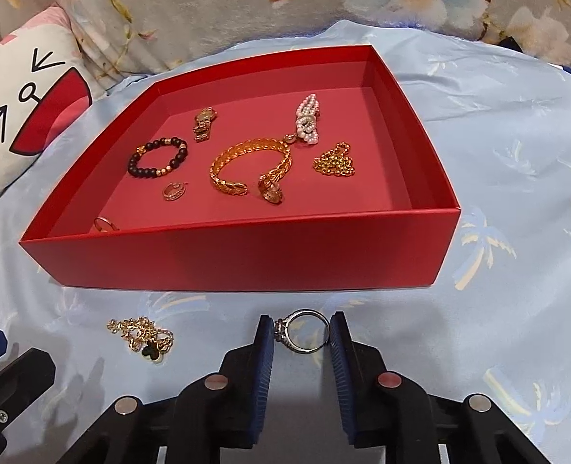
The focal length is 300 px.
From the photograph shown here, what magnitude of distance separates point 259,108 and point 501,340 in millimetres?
274

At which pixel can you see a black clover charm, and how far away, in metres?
[150, 351], 0.127 metres

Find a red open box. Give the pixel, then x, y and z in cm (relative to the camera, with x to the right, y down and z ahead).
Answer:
[253,255], at (-1.3, 0.9, 11.8)

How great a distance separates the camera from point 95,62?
0.47 m

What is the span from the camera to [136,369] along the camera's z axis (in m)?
0.12

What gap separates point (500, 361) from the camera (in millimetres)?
95

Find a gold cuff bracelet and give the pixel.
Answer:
(250, 168)

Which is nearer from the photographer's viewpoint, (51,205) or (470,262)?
(470,262)

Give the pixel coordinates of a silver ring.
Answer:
(303, 331)

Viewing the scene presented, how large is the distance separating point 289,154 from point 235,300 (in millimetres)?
107

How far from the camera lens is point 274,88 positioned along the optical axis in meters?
0.29

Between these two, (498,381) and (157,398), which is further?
(157,398)

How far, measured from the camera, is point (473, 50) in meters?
0.28

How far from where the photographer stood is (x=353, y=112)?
24.4 centimetres

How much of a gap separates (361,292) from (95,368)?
0.15m

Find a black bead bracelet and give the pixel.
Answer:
[158, 159]

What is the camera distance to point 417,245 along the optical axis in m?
0.10

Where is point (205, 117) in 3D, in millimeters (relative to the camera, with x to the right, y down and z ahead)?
(-80, -114, 276)

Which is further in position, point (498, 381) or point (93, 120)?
point (93, 120)

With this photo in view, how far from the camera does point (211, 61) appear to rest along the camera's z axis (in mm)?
402

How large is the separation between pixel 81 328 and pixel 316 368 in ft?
0.46

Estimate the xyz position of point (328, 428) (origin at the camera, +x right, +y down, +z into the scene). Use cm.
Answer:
(1.5, 7.4, 9.5)

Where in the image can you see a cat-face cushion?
(6,110)
